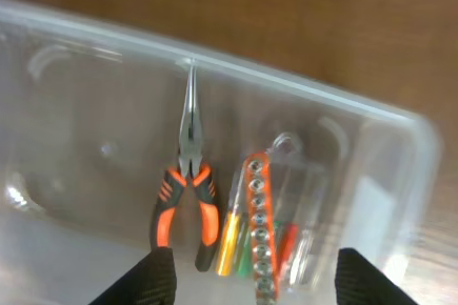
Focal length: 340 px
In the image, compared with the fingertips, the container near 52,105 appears higher.
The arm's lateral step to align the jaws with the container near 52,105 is 7.1 inches to the left.
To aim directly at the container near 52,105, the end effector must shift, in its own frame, down.
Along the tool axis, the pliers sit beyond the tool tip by 6.6 inches.
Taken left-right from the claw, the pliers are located 2.0 inches to the left.
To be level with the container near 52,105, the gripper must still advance 8.3 inches.
